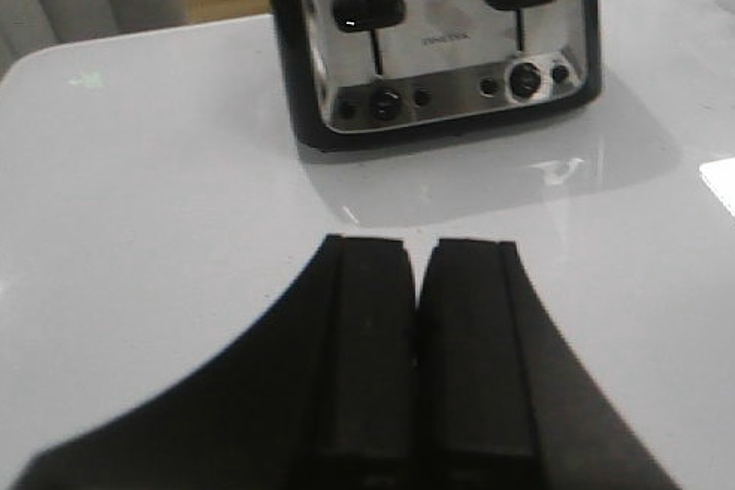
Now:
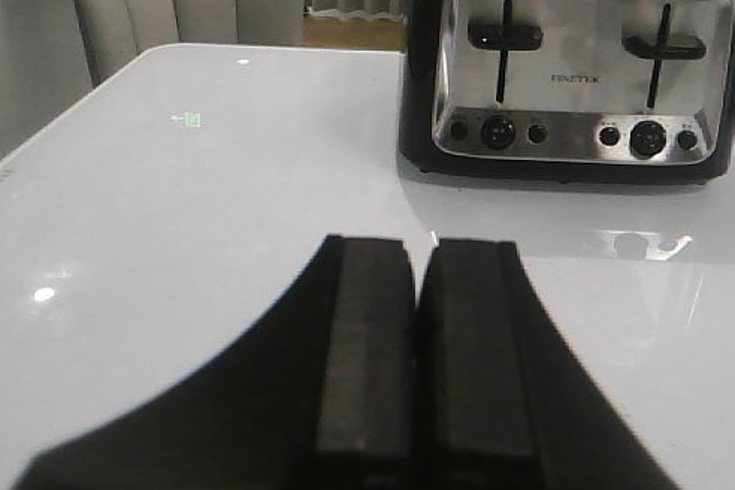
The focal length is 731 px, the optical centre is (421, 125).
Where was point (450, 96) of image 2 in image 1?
[330, 79]
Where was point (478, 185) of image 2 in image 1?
[377, 155]
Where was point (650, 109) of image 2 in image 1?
[521, 52]
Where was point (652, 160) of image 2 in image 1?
[532, 100]
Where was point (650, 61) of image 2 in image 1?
[511, 12]
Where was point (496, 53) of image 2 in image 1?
[365, 32]
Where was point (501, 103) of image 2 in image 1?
[381, 76]
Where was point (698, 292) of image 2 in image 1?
[586, 223]
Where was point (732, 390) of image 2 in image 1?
[622, 318]
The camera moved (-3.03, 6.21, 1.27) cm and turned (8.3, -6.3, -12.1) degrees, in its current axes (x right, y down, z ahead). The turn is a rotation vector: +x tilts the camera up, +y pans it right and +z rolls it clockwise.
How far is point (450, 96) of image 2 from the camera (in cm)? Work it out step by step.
Same point in image 1: (330, 79)
Lens distortion: small
With the camera's turn undone = (330, 79) rotated by (-8.3, 6.3, 12.1) degrees = (411, 175)
Disparity in y = 175 − 96 = 79 px
Pixels from centre = 175 − 125 = 50 px
Depth = (focal length × move down − pixels from centre × move ahead) / disparity = (731 × 6.21 − 50 × 1.27) / 79 = (4539.51 − 63.5) / 79 = 4476.01 / 79 = 56.7 cm
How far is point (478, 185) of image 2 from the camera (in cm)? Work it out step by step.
Same point in image 1: (377, 155)
Lens distortion: small
With the camera's turn undone = (377, 155) rotated by (-8.3, 6.3, 12.1) degrees = (440, 260)
Disparity in y = 260 − 185 = 75 px
Pixels from centre = 260 − 125 = 135 px
Depth = (focal length × move down − pixels from centre × move ahead) / disparity = (731 × 6.21 − 135 × 1.27) / 75 = (4539.51 − 171.45) / 75 = 4368.06 / 75 = 58.2 cm
